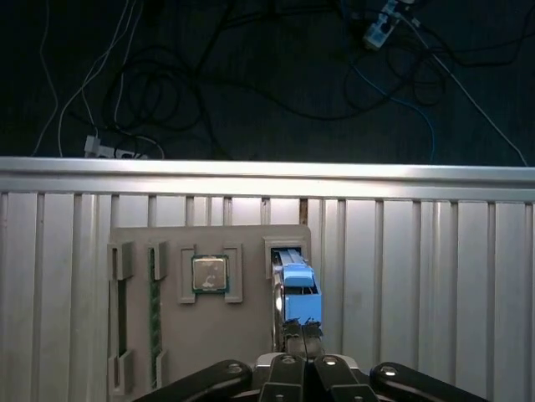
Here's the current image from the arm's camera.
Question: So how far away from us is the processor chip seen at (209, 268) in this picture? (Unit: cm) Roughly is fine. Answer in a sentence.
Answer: In camera coordinates, the processor chip seen at (209, 268) has a depth of 33 cm.

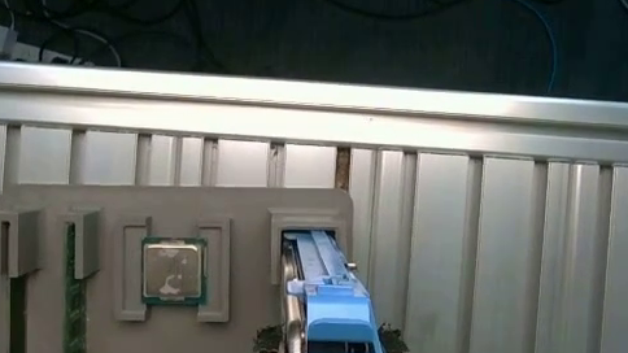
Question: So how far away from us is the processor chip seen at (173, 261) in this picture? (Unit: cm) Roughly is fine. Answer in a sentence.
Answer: In camera coordinates, the processor chip seen at (173, 261) has a depth of 29 cm.

